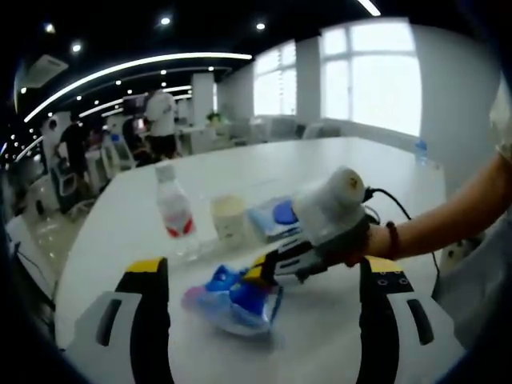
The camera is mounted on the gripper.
(1) width check, the paper cup located at x=228, y=207 vs 10 centimetres: is it wider
Reply YES or NO.
Solution: NO
(2) What is the length of the paper cup located at x=228, y=207 at its widest or tallest, whichever is longer?
Solution: About 9.7 centimetres
